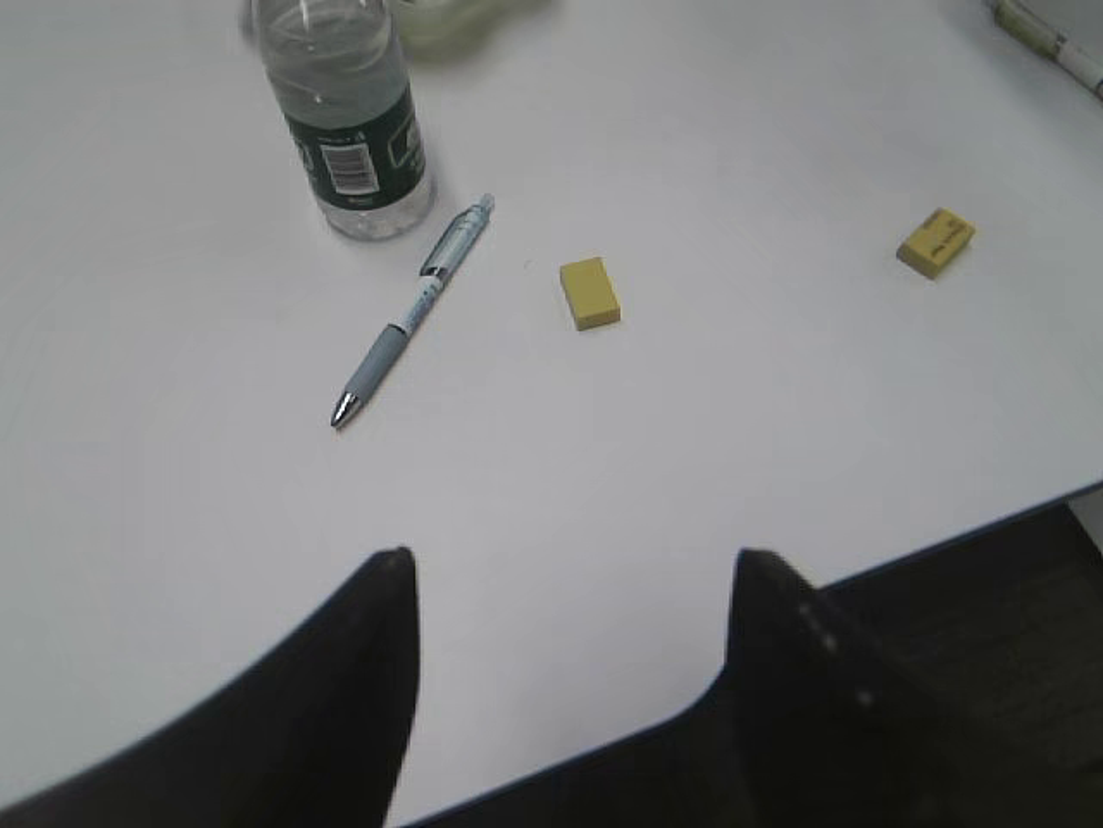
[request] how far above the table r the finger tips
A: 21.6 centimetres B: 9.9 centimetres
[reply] A
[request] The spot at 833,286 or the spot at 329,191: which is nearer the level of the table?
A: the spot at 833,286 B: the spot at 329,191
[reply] A
